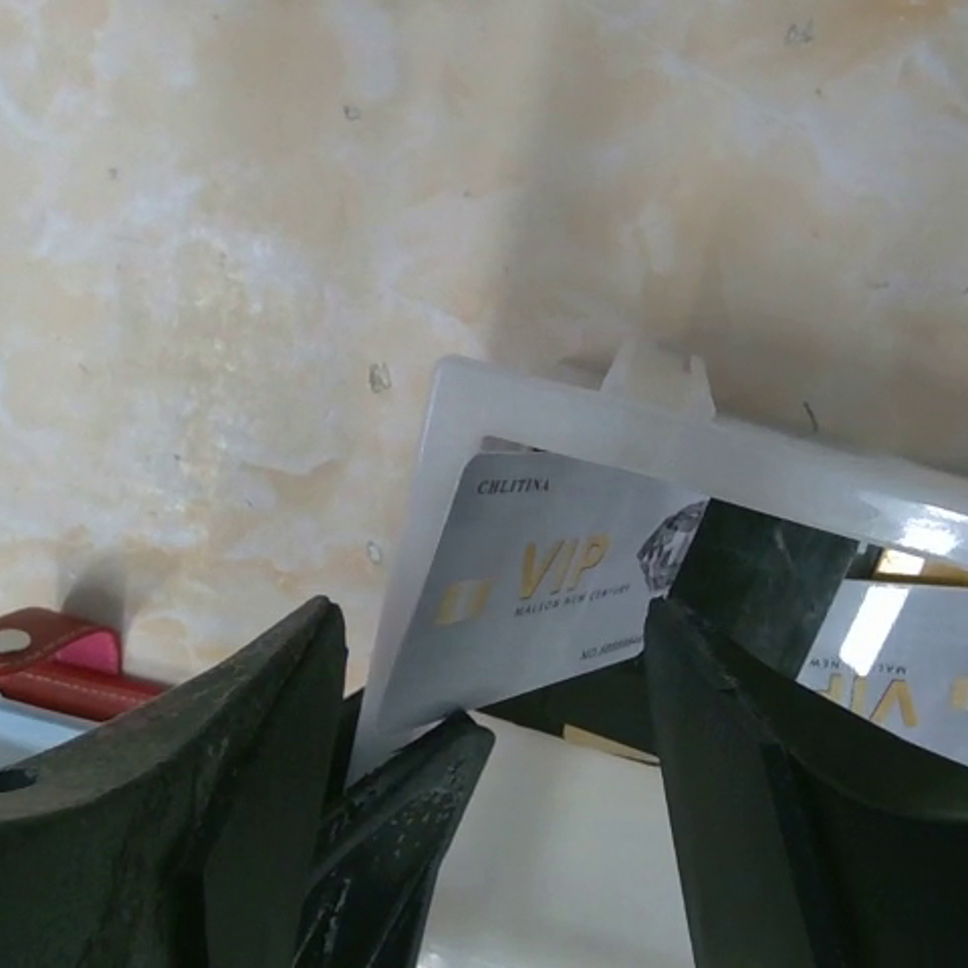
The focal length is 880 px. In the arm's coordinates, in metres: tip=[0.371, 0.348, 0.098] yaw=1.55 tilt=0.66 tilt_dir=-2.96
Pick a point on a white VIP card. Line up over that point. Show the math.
White VIP card: pixel (565, 539)
Where the gripper would land: (502, 600)
Offset right in the image ≈ 0.010 m
Offset up in the image ≈ 0.008 m
Image right, in the arm's axes = (cos(yaw), sin(yaw)) = (cos(1.55), sin(1.55)) = (0.021, 1.000)
Image up, in the arm's axes = (-sin(yaw), cos(yaw)) = (-1.000, 0.021)
Move = offset right × image right + offset up × image up = 0.010 × (0.021, 1.000) + 0.008 × (-1.000, 0.021) = (-0.008, 0.010) m
New position = tip + move = (0.371, 0.348) + (-0.008, 0.010) = (0.363, 0.358) m
Length of the move = √((-0.008)² + 0.010²) = 0.013 m
Lined up already (within 0.02 m)? 0.013 < 0.02, so yes
